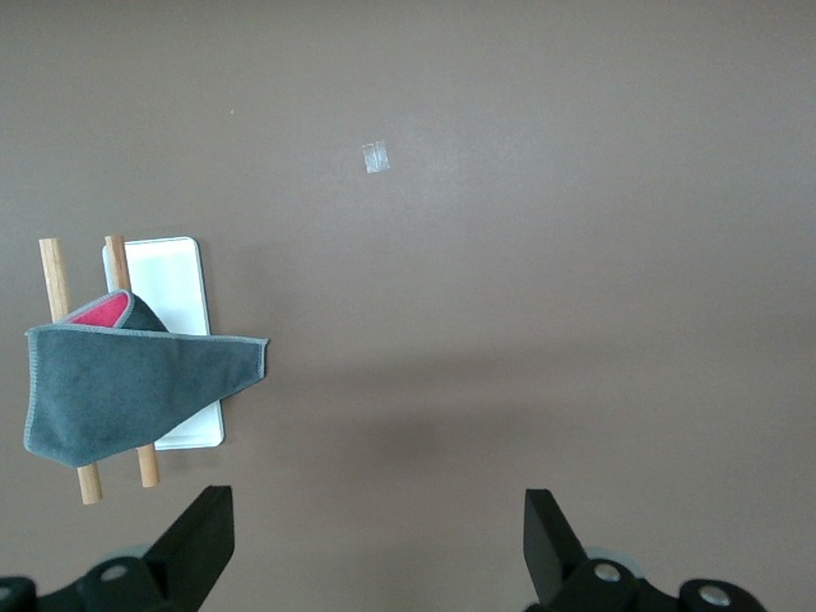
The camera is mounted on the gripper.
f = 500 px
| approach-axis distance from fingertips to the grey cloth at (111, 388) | 27.7 cm |
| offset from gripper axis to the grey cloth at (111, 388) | left by 26.2 cm; down by 3.2 cm |
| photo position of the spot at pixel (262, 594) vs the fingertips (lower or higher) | lower |
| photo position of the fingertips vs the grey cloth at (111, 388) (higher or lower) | lower |
